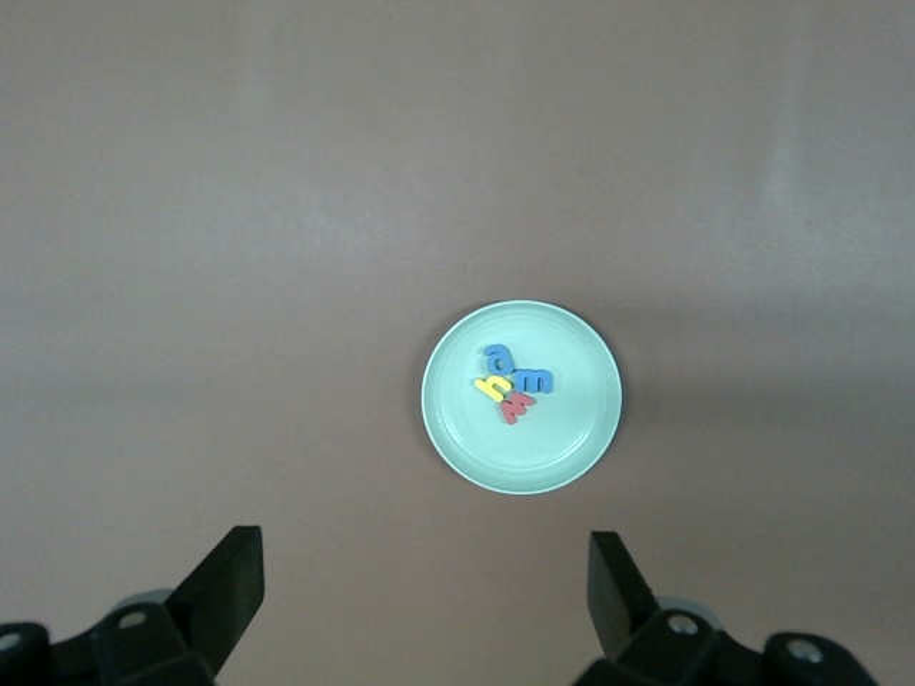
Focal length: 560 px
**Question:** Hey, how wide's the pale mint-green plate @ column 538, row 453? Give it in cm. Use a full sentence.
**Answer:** Width-wise, the pale mint-green plate @ column 538, row 453 comes in at 20.0 cm.

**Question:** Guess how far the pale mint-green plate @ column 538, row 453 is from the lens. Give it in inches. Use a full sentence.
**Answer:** The pale mint-green plate @ column 538, row 453 sits 23.1 in from the camera.

